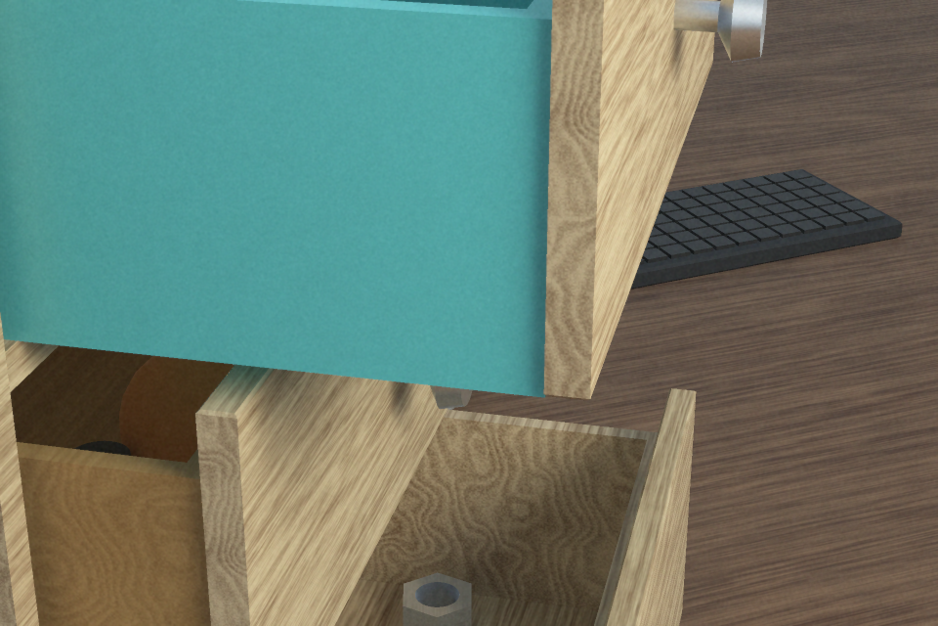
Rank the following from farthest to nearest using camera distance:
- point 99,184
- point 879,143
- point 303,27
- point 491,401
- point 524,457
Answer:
1. point 879,143
2. point 491,401
3. point 524,457
4. point 99,184
5. point 303,27

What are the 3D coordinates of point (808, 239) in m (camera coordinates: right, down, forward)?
(0.250, -0.054, 1.257)

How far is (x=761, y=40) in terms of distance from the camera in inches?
21.26

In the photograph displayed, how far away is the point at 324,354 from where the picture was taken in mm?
449

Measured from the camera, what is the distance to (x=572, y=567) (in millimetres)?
814

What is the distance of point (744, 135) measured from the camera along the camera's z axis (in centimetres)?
151.2

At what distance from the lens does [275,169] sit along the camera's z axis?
431 millimetres

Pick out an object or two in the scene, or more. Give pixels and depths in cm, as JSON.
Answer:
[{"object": "nut", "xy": [437, 602], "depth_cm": 81.8}]

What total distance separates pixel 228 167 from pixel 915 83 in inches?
52.33

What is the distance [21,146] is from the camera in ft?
1.459

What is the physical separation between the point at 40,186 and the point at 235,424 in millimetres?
82

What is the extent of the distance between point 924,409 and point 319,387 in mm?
604

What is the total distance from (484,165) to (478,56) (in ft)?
0.090

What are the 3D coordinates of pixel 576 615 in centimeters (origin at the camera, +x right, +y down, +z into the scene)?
(5.2, 14.5, 81.8)

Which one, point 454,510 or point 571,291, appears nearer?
point 571,291

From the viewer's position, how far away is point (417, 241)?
0.430m

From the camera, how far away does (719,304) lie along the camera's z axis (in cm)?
118.3

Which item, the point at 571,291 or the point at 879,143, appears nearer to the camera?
the point at 571,291
